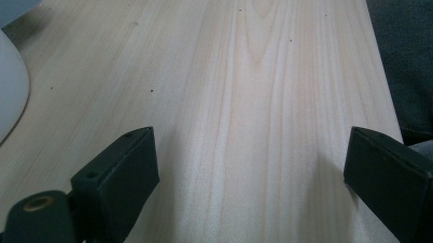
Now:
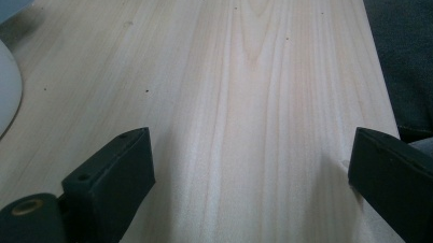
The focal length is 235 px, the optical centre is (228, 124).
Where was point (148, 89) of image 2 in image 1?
[152, 89]
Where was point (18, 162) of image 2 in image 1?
[25, 160]
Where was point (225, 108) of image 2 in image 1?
[229, 108]
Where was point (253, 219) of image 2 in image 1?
[256, 219]
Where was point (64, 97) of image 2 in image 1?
[70, 96]
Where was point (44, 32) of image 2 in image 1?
[51, 32]
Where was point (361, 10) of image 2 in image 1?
[365, 12]
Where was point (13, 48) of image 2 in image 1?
[21, 48]
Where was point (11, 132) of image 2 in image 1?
[18, 130]
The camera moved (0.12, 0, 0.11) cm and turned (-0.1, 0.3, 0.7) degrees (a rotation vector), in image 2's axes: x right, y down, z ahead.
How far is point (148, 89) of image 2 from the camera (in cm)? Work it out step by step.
Match in image 1: (152, 89)
Lens distortion: small
With the camera's turn undone = (152, 89) rotated by (0.1, -0.3, -0.7) degrees = (150, 89)
Parallax in x = 150 - 148 = 2 px, too small to triangulate
Depth ~ 12.2 cm
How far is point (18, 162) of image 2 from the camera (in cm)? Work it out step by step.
Match in image 1: (25, 160)
Lens distortion: small
With the camera's turn undone = (25, 160) rotated by (0.1, -0.3, -0.7) degrees = (23, 162)
Parallax in x = 23 - 18 = 5 px, too small to triangulate
Depth ~ 10.2 cm
